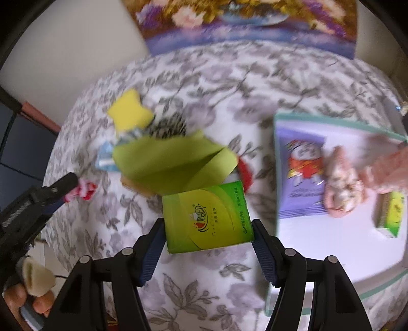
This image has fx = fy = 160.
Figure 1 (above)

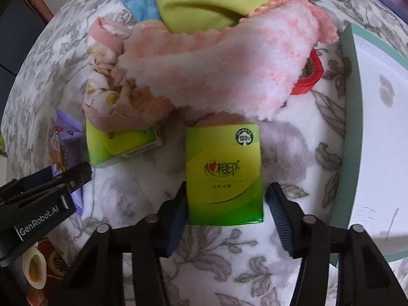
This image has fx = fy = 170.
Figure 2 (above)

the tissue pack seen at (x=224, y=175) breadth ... 4.5 cm
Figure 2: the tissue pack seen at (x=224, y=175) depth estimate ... 10.2 cm
